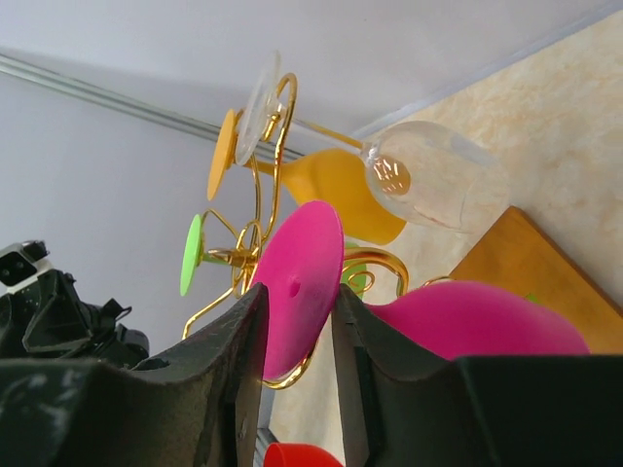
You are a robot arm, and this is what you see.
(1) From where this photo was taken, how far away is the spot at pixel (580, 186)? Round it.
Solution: 0.38 m, roughly.
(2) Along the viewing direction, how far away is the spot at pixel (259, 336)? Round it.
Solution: It's roughly 0.12 m from the lens.
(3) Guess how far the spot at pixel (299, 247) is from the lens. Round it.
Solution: The camera is 0.16 m from the spot at pixel (299, 247).
